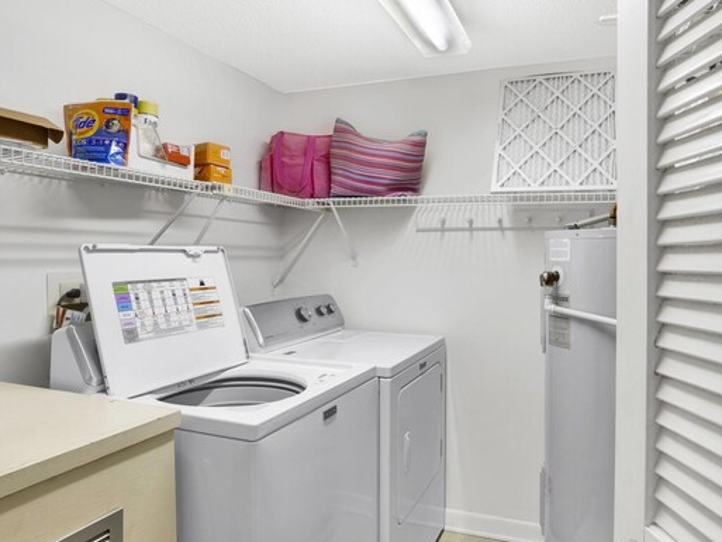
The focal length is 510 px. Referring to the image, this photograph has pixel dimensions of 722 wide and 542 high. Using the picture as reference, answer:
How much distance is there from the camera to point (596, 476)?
1.77 m

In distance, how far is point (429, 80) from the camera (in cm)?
299

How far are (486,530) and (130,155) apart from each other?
2658mm

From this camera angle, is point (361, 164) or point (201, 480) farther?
point (361, 164)

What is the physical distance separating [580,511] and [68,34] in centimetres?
268

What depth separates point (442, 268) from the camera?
298 centimetres

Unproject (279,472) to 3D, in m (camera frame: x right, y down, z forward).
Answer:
(-0.24, 0.59, 1.51)

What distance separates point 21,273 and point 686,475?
208 centimetres

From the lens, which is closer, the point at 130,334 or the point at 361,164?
the point at 130,334

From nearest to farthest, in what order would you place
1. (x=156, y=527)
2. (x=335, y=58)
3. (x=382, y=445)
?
(x=156, y=527), (x=382, y=445), (x=335, y=58)

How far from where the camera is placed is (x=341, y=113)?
321 centimetres

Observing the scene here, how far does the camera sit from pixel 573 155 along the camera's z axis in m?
2.49

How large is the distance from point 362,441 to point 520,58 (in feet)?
7.02

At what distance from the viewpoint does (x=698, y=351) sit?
0.61 metres

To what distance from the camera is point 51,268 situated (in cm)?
200

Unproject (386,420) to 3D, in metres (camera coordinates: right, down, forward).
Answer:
(0.11, 0.64, 2.18)

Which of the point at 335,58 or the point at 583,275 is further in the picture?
the point at 335,58

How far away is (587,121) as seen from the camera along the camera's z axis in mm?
2491

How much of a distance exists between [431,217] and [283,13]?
1354 mm

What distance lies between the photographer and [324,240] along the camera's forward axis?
3268 mm

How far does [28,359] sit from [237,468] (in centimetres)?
102

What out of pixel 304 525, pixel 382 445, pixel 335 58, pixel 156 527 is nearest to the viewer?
pixel 156 527

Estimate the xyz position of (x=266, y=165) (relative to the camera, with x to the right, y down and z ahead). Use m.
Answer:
(-0.58, -0.65, 3.13)
